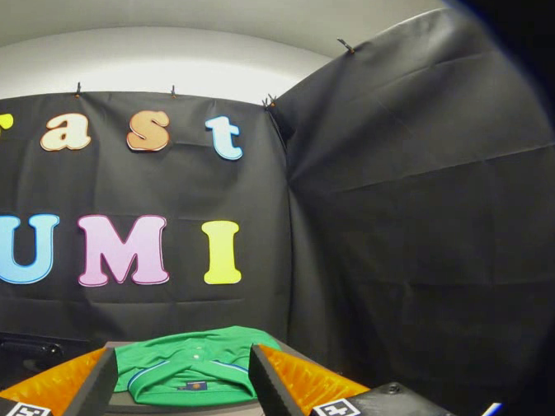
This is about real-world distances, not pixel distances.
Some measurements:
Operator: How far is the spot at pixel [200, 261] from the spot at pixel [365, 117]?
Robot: Roughly 34.4 inches in a straight line.
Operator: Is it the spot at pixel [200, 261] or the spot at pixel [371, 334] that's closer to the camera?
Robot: Should be the spot at pixel [371, 334].
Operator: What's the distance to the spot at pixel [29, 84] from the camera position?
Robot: It's 33.4 inches away.
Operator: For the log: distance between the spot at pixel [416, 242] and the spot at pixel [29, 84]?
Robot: Somewhere around 74.1 inches.
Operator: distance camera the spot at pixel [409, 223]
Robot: Its depth is about 27.4 inches.
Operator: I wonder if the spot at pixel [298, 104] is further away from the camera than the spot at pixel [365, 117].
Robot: yes
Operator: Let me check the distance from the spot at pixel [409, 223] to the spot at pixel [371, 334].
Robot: Looks like 15.6 inches.
